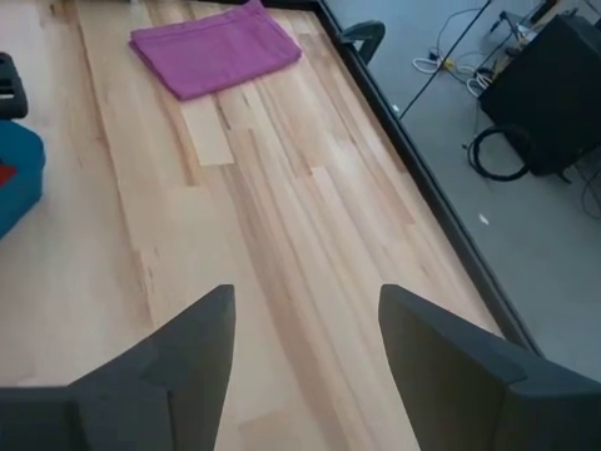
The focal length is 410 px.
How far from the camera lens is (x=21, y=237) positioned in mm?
344

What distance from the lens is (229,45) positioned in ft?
1.868

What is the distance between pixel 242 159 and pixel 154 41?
20.2 centimetres

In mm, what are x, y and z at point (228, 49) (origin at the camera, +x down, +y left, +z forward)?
(-249, 103, 567)

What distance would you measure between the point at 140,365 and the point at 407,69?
2.608 meters

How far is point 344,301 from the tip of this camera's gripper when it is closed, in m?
0.341

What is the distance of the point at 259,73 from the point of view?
568 millimetres

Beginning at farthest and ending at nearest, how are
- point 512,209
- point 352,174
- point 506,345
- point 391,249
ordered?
point 512,209, point 352,174, point 391,249, point 506,345

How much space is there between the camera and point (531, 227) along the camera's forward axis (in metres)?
2.091

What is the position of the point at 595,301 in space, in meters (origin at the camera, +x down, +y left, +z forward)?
(0.359, -1.395, 1.991)

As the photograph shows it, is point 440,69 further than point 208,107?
Yes

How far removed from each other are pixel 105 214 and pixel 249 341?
186 millimetres

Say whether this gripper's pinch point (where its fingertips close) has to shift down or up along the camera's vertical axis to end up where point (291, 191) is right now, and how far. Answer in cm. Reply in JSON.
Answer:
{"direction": "up", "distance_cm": 6.1}

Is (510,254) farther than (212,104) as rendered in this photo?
Yes

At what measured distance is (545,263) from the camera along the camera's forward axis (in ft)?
6.523

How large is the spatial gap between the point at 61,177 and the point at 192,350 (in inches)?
15.46

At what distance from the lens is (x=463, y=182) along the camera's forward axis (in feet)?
6.766

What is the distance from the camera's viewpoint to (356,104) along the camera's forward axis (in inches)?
24.51

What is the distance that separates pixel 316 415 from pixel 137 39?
488 mm

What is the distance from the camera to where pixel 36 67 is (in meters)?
0.438

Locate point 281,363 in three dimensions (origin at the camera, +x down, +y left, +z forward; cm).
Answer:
(13.1, 1.9, 38.1)

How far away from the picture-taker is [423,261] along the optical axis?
1.692ft

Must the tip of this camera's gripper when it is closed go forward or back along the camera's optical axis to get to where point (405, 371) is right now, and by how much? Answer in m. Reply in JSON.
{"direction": "back", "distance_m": 0.018}

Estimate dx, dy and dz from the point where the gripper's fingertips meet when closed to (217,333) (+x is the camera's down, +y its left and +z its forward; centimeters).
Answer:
(0.3, 2.0, -2.8)

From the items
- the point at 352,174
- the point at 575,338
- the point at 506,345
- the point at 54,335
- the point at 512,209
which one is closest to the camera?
the point at 506,345

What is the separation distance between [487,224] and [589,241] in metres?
0.690

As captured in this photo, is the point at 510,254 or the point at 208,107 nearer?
the point at 208,107
